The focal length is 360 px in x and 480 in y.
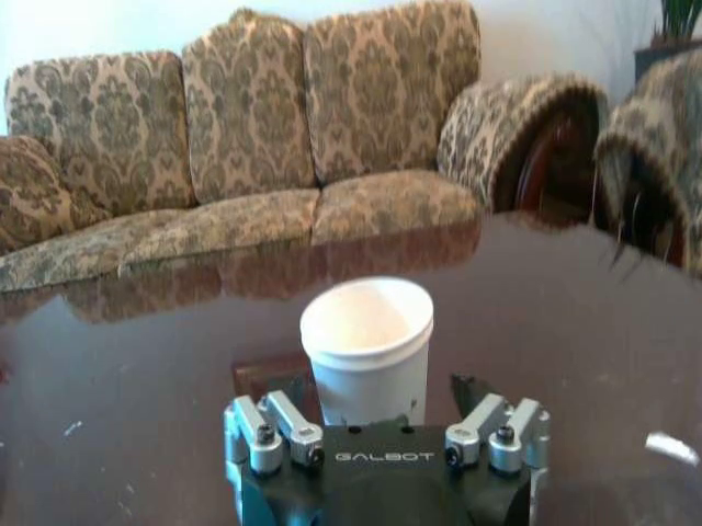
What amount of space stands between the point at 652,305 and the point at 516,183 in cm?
70.3

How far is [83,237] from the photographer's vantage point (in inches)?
47.01

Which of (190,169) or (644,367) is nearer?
(644,367)

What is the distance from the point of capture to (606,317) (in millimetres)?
345

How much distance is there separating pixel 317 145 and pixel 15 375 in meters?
1.20

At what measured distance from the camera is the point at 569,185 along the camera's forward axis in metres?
1.03

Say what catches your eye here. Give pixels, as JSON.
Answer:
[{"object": "cup", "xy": [368, 345]}]

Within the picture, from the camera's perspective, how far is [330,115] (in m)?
1.48

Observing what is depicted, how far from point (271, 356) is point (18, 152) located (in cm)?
149.7

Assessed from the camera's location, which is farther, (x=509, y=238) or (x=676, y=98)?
(x=676, y=98)

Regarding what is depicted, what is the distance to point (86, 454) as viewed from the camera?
29.2cm

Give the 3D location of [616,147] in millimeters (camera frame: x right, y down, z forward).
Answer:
(635, -218, 851)

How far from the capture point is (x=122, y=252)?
1.07 meters

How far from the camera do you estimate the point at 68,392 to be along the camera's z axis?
378mm

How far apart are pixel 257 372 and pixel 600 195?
1.03 m

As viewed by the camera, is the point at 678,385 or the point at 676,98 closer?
the point at 678,385

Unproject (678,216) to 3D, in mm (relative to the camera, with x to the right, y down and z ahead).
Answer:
(725, -86, 787)

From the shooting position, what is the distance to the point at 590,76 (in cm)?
183.8
